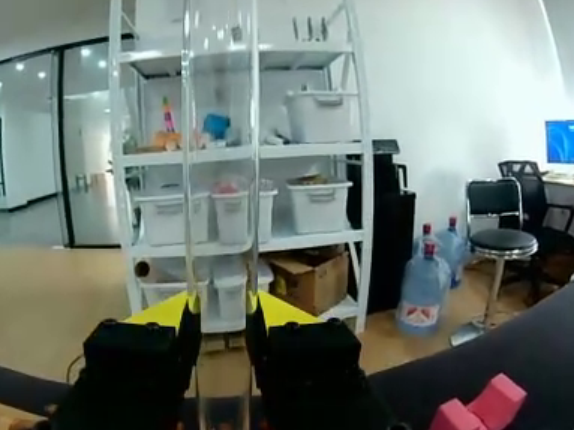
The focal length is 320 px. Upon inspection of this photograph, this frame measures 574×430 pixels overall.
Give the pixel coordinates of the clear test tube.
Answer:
[218,131]

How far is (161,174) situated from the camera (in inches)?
67.30

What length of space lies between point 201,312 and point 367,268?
5.080 feet

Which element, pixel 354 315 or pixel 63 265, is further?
pixel 63 265

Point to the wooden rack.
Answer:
[0, 424]

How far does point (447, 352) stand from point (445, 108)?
2.07 m

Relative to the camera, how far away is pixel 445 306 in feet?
5.88

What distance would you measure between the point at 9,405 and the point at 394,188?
188.4 centimetres

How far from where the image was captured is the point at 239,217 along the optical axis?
93 millimetres

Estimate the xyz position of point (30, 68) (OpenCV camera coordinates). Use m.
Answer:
(-2.945, -1.677, 2.494)

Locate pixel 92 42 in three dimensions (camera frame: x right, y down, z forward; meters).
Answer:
(-2.020, -1.820, 2.525)

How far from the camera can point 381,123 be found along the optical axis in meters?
1.88

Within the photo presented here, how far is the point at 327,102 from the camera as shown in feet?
4.38

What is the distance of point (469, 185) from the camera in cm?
137.2

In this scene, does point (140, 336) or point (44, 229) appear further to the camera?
point (44, 229)

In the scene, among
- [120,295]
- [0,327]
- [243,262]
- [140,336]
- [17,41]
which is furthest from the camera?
[17,41]

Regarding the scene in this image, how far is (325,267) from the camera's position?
4.972ft

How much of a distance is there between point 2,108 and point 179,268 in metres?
3.46

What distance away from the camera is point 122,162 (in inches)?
47.78
